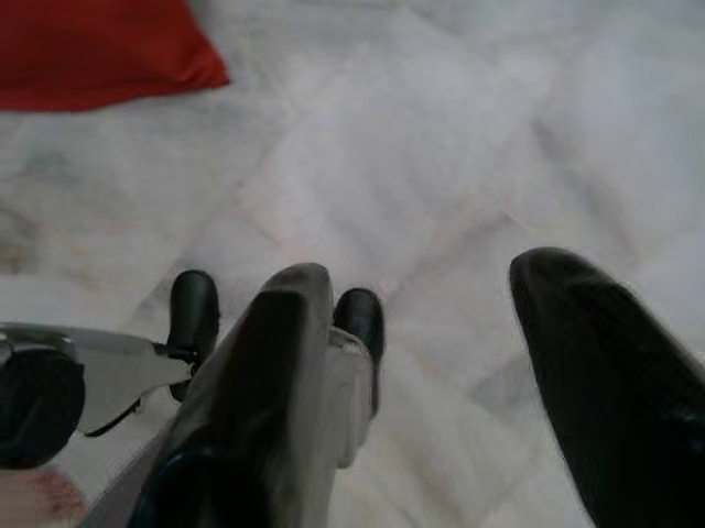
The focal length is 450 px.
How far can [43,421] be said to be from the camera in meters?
0.32

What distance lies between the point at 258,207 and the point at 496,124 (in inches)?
14.10

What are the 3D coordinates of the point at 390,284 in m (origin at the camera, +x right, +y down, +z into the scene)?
(0.057, 0.038, 0.643)

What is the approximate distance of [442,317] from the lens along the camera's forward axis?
64.0 centimetres

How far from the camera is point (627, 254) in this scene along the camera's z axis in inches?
24.54

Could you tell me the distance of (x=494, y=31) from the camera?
614 mm

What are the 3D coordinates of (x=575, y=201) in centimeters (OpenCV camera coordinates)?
(31.7, -7.9, 62.2)

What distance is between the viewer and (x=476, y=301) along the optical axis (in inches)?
25.07

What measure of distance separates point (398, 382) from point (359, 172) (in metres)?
0.31

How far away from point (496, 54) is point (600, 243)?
0.30m

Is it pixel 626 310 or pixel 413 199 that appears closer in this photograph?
pixel 626 310

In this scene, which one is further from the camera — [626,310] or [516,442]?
[516,442]

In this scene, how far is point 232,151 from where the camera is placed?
0.64 metres

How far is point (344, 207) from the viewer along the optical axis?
0.64m

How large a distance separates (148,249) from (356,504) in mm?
490

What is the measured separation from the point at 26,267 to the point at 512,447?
0.77m

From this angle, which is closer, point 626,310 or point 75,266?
point 626,310

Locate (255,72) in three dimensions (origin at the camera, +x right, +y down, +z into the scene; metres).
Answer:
(-0.137, -0.267, 0.634)

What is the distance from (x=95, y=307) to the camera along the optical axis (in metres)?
0.67

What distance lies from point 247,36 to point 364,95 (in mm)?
187

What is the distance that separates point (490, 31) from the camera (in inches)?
24.16
